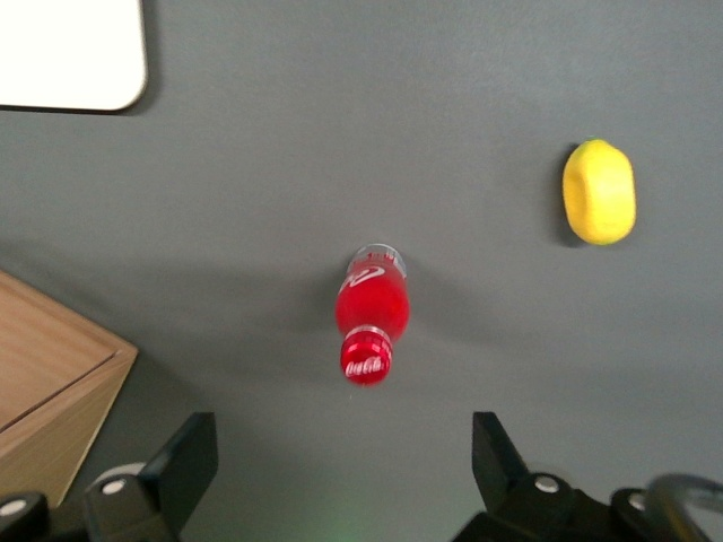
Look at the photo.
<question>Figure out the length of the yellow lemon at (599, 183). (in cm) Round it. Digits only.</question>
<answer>8</answer>
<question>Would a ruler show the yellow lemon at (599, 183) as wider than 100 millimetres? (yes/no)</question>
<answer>No.</answer>
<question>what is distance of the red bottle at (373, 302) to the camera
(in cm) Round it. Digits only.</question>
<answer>27</answer>
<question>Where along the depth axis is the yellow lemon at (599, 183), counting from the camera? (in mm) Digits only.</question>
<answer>331</answer>
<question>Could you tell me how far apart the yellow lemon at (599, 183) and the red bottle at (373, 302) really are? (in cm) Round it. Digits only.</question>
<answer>20</answer>
